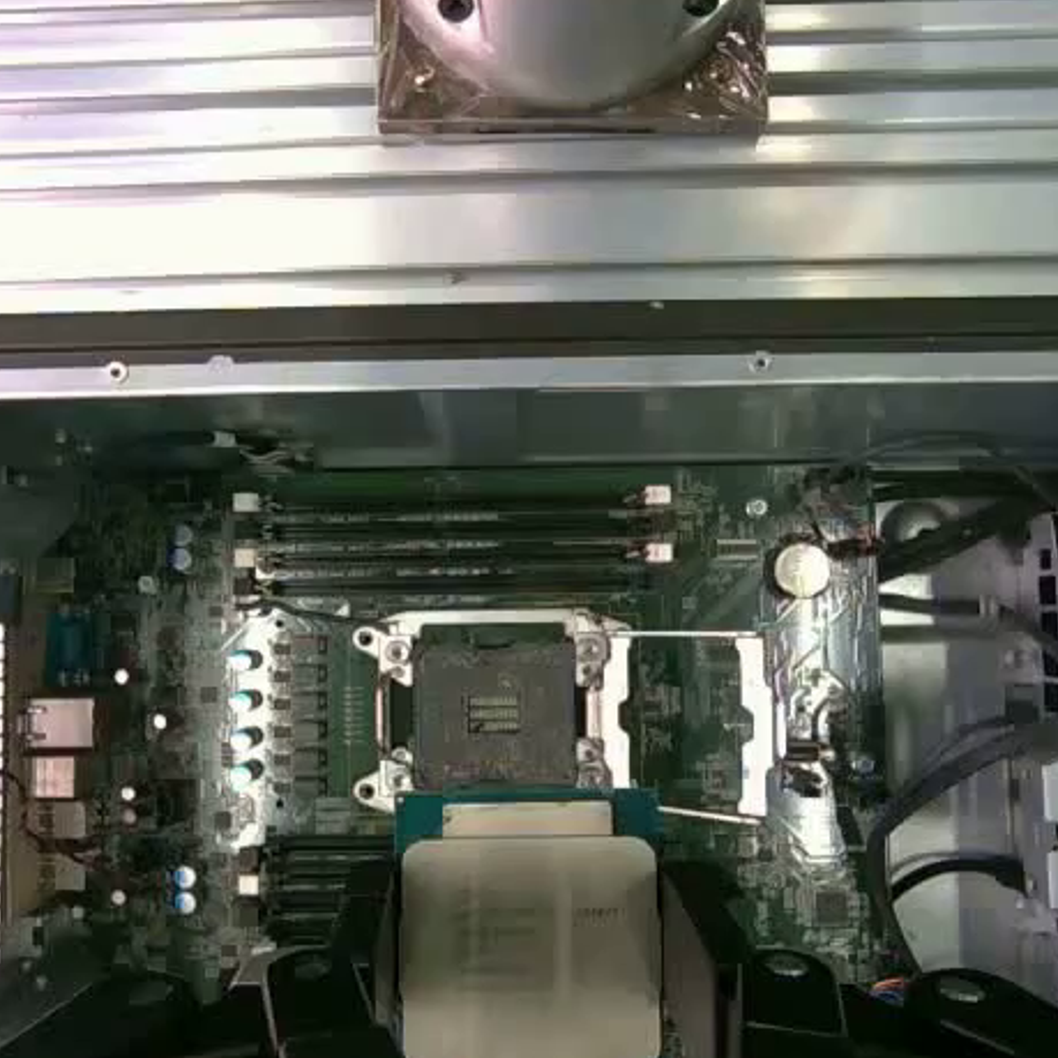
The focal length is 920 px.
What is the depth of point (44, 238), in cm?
36.9
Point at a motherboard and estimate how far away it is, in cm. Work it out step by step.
Position in the image: (298, 648)
Edge pixels: (30, 735), (878, 715)
Size in pixels = √((878 − 30)² + (735 − 715)²) = 848 px
Actual size ≈ 29.9 cm
Depth = focal length × actual size ÷ size in pixels = 920 × 29.9 ÷ 848 = 32.4 cm
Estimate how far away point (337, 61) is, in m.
0.38
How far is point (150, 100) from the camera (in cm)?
37.5
